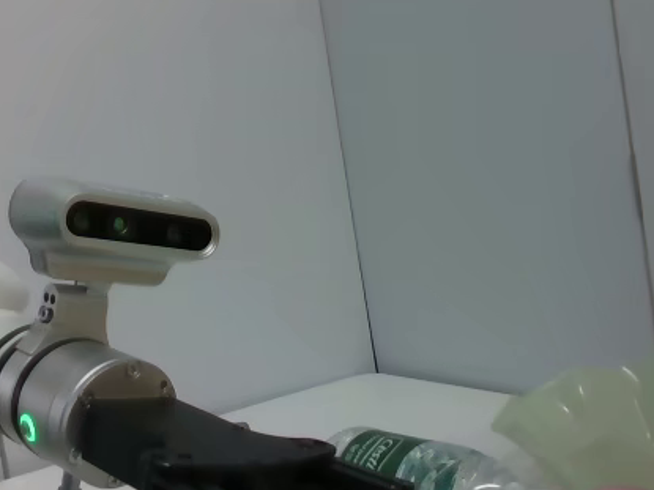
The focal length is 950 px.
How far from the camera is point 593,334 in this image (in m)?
0.779

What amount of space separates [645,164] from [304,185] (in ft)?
1.354

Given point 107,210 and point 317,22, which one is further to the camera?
point 317,22

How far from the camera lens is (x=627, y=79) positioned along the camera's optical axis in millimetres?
708

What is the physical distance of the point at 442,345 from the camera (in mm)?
955

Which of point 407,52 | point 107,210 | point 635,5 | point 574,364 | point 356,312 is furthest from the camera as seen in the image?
point 356,312

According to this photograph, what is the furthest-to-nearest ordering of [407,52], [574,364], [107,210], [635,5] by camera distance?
[407,52] > [574,364] > [635,5] > [107,210]

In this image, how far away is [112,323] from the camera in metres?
0.927

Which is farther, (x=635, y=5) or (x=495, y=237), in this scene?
(x=495, y=237)

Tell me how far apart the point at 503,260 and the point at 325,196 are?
253 millimetres

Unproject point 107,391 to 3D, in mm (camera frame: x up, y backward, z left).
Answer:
(-69, -451, 103)

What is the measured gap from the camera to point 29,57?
35.04 inches

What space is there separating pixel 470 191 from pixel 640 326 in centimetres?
21.2

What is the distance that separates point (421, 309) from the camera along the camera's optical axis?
976 millimetres

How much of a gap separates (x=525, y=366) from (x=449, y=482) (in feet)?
1.175

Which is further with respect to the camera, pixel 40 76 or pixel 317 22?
pixel 317 22

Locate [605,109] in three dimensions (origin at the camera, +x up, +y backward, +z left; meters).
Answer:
(0.104, -0.730, -0.213)

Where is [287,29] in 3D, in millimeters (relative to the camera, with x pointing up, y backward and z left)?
(232, -1022, 42)

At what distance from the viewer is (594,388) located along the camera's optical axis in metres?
0.672

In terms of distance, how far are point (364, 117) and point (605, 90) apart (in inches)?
12.88

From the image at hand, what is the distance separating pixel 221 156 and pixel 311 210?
118 millimetres

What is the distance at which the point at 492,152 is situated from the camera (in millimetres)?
845

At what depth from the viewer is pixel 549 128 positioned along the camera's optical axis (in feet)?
2.569
